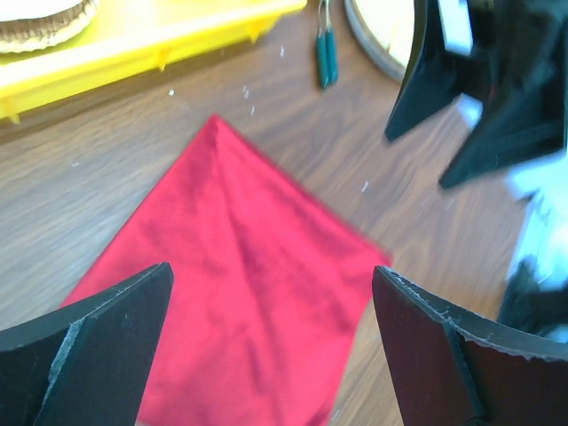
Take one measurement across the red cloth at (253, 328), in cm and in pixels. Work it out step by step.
Real size ≈ 24.3 cm
Edge pixels: (125, 224), (335, 395)
Size in the image = √((335 − 125)² + (395 − 224)²) = 271 px
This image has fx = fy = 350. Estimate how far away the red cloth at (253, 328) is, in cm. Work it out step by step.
Distance = focal length × real size / size in the image = 350 × 24.3 / 271 = 31.4 cm
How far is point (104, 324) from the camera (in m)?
0.093
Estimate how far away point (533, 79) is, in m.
0.195
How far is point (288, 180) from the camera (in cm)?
37.3
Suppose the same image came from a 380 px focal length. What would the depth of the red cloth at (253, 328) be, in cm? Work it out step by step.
Distance = focal length × real size / size in the image = 380 × 24.3 / 271 = 34.1 cm
